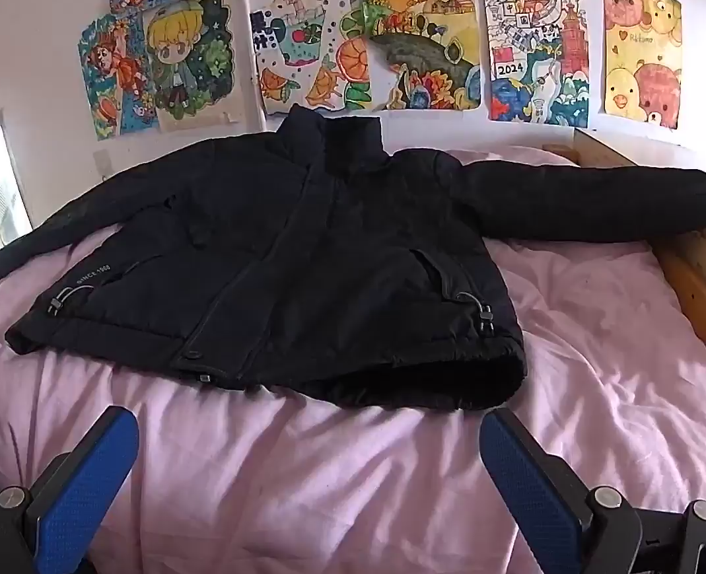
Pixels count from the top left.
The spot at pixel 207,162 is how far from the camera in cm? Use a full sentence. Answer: The distance from the camera to the spot at pixel 207,162 comes out to 67.1 cm.
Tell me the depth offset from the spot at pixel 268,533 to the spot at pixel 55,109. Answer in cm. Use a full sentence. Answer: The front-to-back separation from the spot at pixel 268,533 back to the spot at pixel 55,109 is 68.6 cm.
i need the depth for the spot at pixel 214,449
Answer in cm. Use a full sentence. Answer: In this image, the depth of the spot at pixel 214,449 is roughly 23.7 cm.
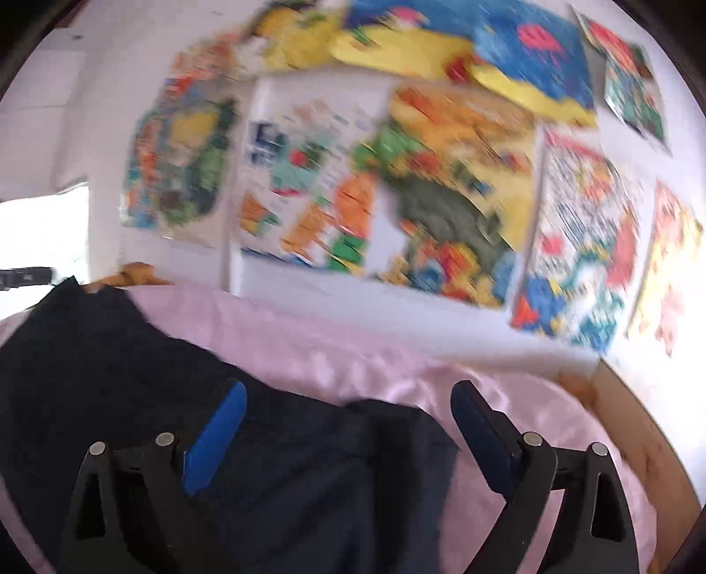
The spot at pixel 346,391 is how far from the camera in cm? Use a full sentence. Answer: The distance from the camera to the spot at pixel 346,391 comes out to 30.5 cm.
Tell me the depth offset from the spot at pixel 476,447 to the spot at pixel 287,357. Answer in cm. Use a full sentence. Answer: The front-to-back separation from the spot at pixel 476,447 back to the spot at pixel 287,357 is 25.6 cm.
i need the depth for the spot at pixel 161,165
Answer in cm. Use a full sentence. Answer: In this image, the depth of the spot at pixel 161,165 is roughly 50.0 cm.
